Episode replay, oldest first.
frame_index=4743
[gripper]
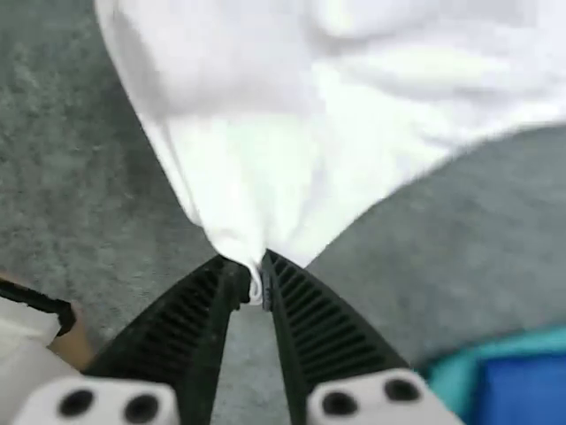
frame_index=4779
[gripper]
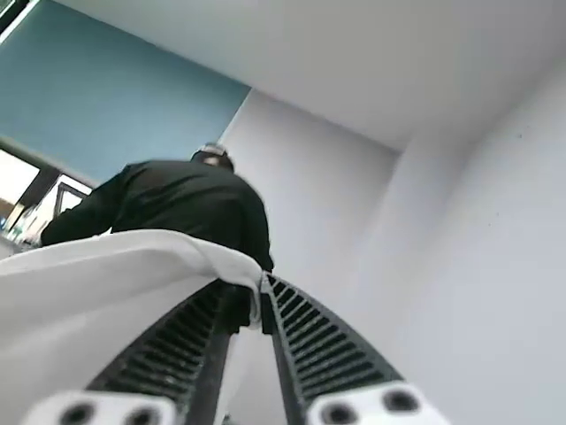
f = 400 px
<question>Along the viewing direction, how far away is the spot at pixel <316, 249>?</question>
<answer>2090 mm.</answer>
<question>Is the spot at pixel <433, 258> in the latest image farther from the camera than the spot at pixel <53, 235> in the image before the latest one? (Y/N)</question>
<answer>Y.</answer>
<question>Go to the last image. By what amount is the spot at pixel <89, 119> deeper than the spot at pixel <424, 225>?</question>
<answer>557 mm.</answer>
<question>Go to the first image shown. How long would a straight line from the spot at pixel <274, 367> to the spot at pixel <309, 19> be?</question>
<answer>187 mm.</answer>
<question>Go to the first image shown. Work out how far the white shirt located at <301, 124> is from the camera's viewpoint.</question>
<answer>165 mm.</answer>
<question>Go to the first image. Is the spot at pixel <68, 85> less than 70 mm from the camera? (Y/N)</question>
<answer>N.</answer>
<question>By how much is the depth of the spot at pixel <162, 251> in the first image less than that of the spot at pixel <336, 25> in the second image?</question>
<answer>1647 mm.</answer>
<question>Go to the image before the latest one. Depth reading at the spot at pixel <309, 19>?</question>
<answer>153 mm.</answer>
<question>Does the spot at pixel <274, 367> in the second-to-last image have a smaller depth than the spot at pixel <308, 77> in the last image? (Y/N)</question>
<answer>Y.</answer>
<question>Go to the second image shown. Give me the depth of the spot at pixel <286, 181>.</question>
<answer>2261 mm.</answer>
